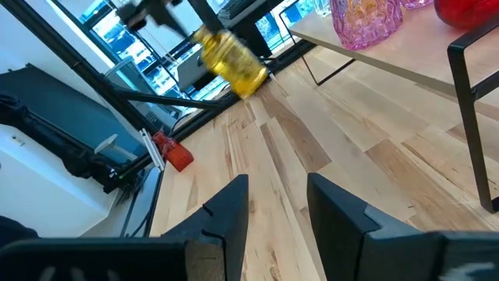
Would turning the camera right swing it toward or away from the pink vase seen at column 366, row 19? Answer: toward
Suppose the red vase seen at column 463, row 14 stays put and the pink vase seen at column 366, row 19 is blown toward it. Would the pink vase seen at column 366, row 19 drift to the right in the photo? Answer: yes
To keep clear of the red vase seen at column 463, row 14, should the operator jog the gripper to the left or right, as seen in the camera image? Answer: left
